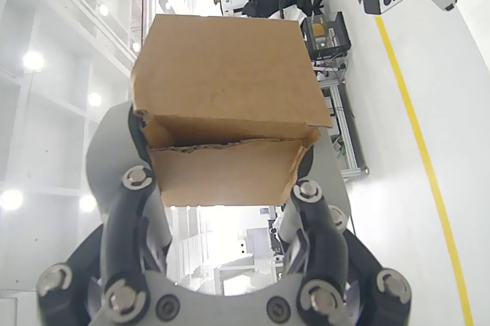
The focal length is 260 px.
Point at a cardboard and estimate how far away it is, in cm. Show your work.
Position in the image: (228, 98)
Edges: (135, 111), (326, 107)
Apparent span = √((326 − 135)² + (111 − 107)²) = 191 px
Real span ≈ 7.3 cm
Distance from the camera = focal length × real span / apparent span = 260 × 7.3 / 191 = 9.9 cm
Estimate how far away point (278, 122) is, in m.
0.10
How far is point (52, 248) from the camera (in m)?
5.42
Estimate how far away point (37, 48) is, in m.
5.65
